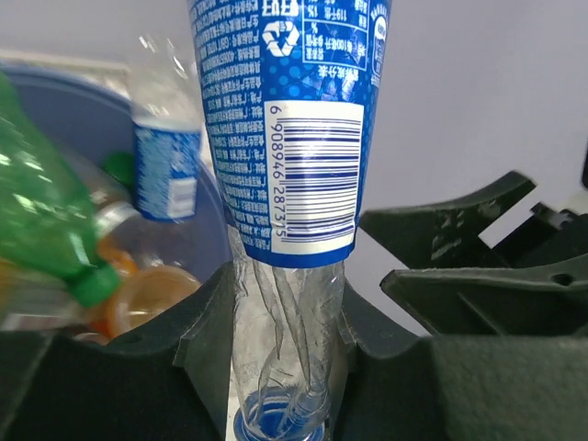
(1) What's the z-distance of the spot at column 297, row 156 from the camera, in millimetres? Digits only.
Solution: 78
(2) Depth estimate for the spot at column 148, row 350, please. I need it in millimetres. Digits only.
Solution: 63
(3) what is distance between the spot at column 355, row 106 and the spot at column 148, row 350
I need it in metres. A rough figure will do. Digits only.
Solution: 0.06
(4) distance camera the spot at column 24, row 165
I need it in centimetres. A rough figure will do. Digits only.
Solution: 20
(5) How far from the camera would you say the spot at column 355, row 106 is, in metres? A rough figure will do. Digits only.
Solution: 0.08
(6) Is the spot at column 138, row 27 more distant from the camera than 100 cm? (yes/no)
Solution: No.
